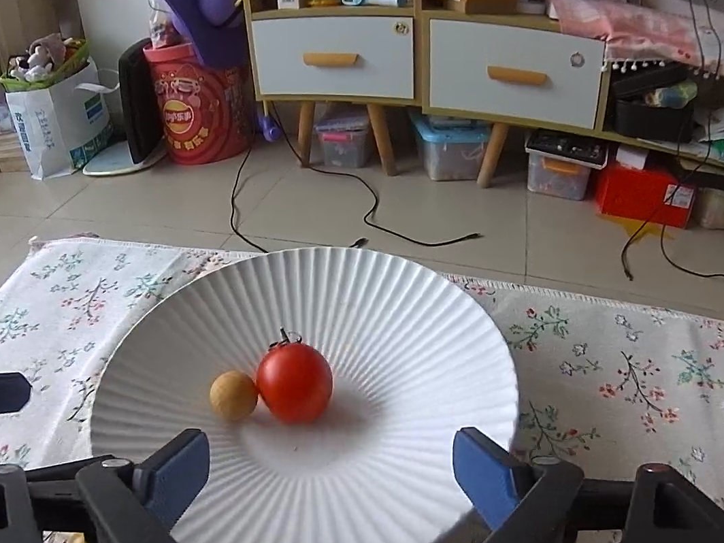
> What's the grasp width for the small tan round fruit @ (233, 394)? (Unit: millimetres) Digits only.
26
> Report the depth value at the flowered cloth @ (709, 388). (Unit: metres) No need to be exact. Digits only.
0.26
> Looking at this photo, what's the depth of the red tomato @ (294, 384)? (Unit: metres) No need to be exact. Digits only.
0.25
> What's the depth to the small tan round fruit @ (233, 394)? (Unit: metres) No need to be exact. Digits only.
0.25
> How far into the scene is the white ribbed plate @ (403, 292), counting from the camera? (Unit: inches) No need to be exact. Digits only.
11
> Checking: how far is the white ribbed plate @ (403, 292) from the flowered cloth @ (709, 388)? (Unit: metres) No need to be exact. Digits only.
0.21
